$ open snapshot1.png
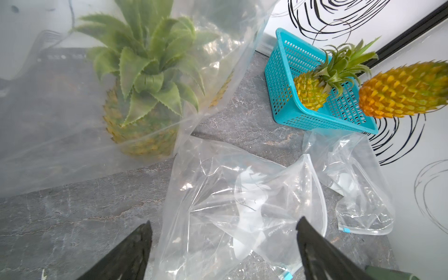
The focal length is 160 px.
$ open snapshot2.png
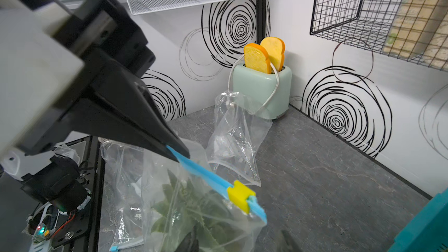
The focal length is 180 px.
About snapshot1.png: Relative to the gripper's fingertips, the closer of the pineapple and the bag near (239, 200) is the bag.
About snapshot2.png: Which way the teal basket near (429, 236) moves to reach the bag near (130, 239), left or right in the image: left.
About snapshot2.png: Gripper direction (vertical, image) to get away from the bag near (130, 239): up.
